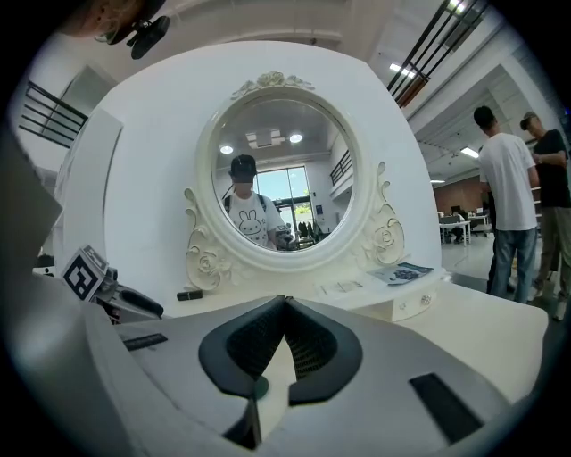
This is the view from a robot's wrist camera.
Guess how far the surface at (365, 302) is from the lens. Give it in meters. 0.222 meters.
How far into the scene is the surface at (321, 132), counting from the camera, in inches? 15.4 inches.
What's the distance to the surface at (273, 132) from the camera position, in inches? 15.5 inches.
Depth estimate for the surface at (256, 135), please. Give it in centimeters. 39.2 centimeters.
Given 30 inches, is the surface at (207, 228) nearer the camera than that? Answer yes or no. Yes.
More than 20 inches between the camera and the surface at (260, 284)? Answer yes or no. No.
